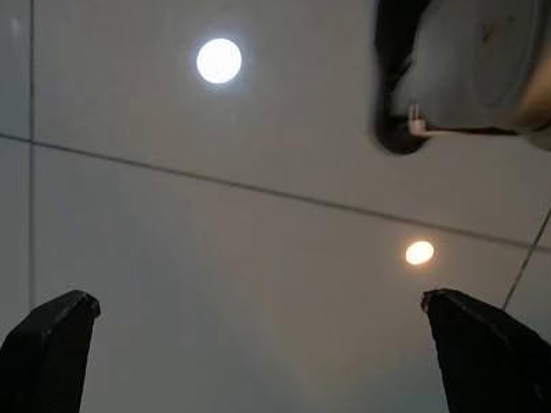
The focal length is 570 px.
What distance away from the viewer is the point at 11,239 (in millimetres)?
728

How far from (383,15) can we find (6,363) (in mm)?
574

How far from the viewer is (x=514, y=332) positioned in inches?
3.46

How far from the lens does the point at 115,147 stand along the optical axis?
2.187 ft

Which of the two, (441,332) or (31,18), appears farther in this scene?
(31,18)

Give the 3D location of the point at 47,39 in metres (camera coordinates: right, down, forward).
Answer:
(-0.259, -0.191, 0.631)

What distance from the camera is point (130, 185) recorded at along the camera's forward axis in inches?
26.81

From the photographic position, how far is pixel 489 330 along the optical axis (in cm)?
9.0

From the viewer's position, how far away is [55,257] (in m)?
0.728

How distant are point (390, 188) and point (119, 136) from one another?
1.048 feet

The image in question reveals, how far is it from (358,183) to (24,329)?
586 millimetres

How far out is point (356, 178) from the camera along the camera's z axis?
653 millimetres

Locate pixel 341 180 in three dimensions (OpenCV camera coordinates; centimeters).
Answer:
(7.4, -2.9, 65.5)

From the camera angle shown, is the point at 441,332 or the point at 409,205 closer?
the point at 441,332

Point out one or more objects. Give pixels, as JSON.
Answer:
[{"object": "tiled floor", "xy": [191, 236]}]

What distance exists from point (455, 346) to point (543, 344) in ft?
0.062

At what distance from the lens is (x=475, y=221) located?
0.655 m
